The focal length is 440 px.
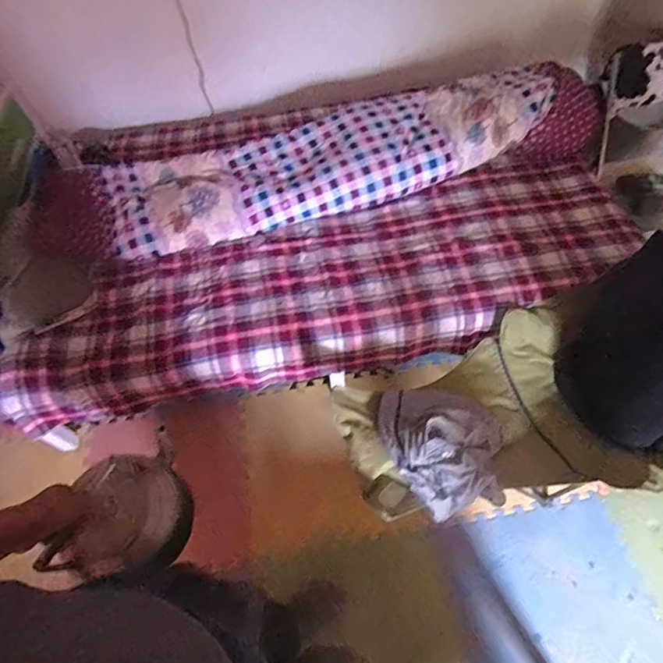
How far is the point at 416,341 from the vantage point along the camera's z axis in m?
1.267

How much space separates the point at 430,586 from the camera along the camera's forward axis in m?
1.261

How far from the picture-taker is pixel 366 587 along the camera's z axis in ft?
4.090

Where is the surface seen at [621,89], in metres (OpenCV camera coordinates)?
(0.899, -0.751, 1.361)

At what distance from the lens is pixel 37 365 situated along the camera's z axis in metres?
1.104

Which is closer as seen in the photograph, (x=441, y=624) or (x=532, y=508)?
(x=441, y=624)

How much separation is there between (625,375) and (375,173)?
895 millimetres

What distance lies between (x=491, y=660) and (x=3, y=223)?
5.614 feet

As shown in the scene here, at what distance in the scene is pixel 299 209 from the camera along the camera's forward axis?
4.535ft

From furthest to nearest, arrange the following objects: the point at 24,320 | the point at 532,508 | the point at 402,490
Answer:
the point at 532,508 > the point at 24,320 > the point at 402,490

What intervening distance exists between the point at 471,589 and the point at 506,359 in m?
0.665

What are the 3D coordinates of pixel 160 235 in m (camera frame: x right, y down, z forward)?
(-0.514, -0.289, 1.317)

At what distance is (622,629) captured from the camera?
1165 mm

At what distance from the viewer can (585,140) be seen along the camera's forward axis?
4.549 feet

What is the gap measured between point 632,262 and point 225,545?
1360 millimetres

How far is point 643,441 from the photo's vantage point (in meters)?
1.036

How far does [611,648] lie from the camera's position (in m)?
1.145

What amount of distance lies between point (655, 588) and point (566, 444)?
52.3 cm

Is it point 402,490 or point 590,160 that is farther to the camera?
point 590,160

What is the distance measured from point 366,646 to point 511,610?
415 millimetres

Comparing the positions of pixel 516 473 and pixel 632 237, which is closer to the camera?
pixel 516 473

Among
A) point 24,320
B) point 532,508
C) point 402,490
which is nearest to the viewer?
point 402,490

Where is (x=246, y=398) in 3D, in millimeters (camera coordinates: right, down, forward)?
(-299, 238, 1547)
